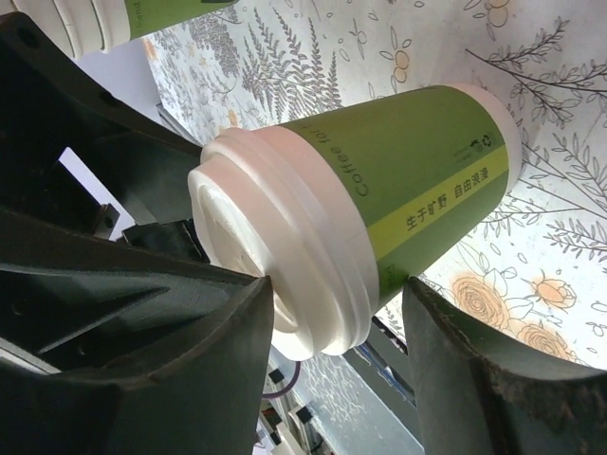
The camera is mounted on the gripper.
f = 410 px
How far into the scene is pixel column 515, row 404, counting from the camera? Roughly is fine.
Somewhere near 2 in.

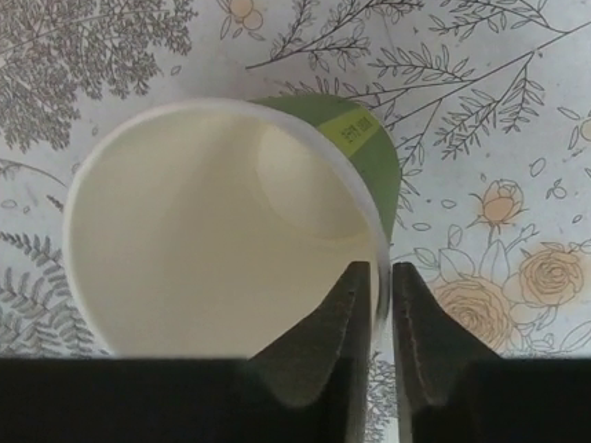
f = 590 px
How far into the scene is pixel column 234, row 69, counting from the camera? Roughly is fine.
Somewhere near 10 in.

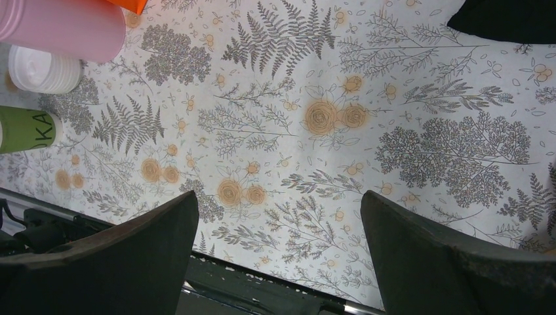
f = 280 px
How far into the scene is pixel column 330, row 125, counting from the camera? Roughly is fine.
Somewhere near 14 in.

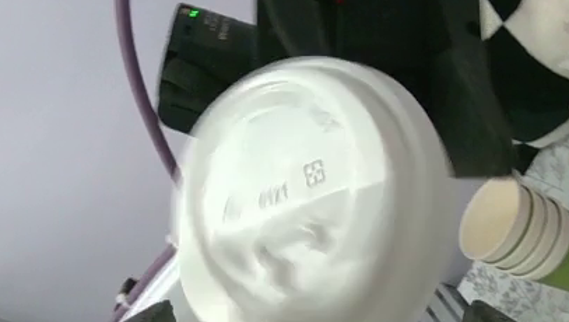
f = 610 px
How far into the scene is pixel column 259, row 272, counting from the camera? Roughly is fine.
Somewhere near 6 in.

